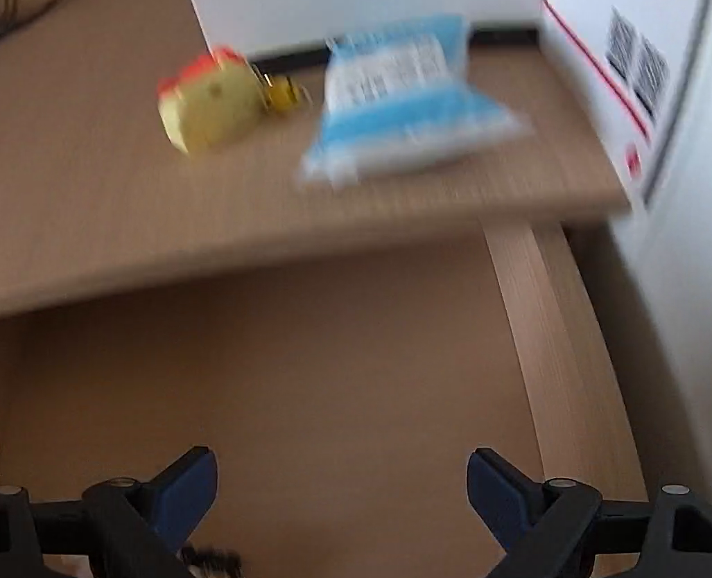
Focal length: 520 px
how far away is point (x=64, y=435) from point (x=267, y=348)
A. 3.6 cm B. 15.4 cm C. 1.7 cm D. 7.4 cm

B

Checking: how far is point (x=370, y=537) from my camera right now?
A. 10.7 cm B. 24.3 cm C. 16.1 cm

B

Which is closer to where the photo was taken from, point (x=93, y=524) or point (x=325, y=424)?
A. point (x=325, y=424) B. point (x=93, y=524)

B

What depth would a depth sensor at the camera report for point (x=428, y=577)?
A. 99.2 cm B. 22.6 cm C. 47.3 cm

B

How far back from the lens is point (x=64, y=435)?
A. 29.8 cm B. 15.4 cm

A

Where along the depth axis is point (x=178, y=366), counting from the camera?
A. 113.5 cm B. 74.3 cm C. 48.6 cm D. 31.8 cm

D

How far is point (x=370, y=537) away from point (x=178, y=366)?
A. 9.0 cm B. 16.4 cm

B

How far into the scene is point (x=267, y=348), counting from the camera?
A. 20.9 cm B. 31.8 cm

B

